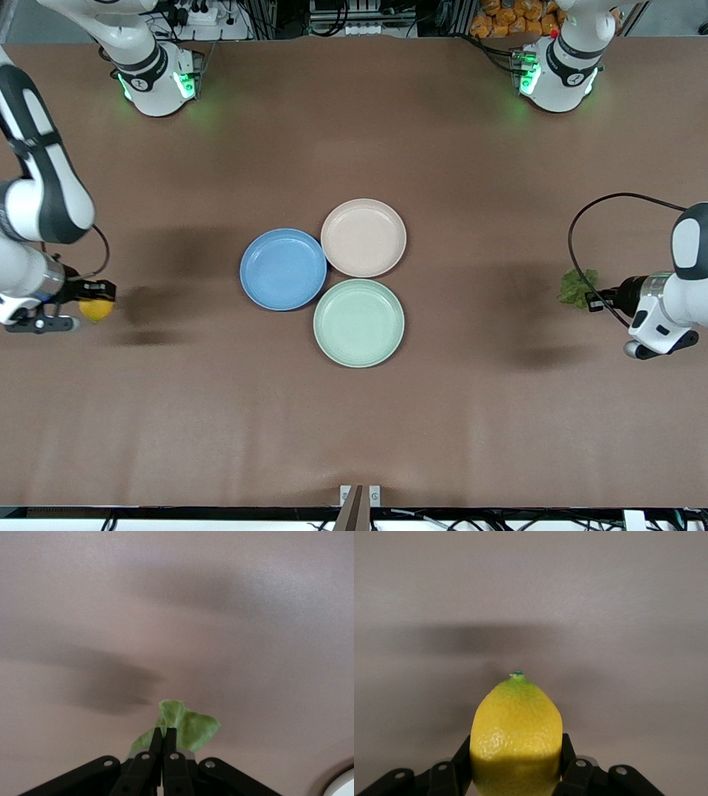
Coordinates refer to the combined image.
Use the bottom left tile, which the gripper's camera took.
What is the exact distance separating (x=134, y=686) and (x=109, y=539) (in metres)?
0.163

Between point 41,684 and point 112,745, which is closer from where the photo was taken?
point 41,684

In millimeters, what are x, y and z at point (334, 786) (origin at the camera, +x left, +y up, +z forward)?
(-285, -220, 389)

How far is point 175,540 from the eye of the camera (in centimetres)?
20.6

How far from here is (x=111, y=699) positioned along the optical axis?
27.7 centimetres

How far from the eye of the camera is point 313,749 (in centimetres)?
36.0

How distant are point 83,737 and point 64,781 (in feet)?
0.727

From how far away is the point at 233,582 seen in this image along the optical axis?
0.228 metres

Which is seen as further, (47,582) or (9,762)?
(9,762)

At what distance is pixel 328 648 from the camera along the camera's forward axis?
10.87 inches

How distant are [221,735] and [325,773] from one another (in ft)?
0.766

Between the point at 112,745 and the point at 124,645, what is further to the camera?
the point at 112,745

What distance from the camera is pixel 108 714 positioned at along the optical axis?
0.942 feet

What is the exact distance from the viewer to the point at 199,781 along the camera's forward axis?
10.8 cm

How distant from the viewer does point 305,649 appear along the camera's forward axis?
27.3 centimetres

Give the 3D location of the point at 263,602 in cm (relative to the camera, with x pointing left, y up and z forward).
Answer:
(-9.5, 7.2, 24.1)

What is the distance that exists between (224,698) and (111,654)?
0.521ft
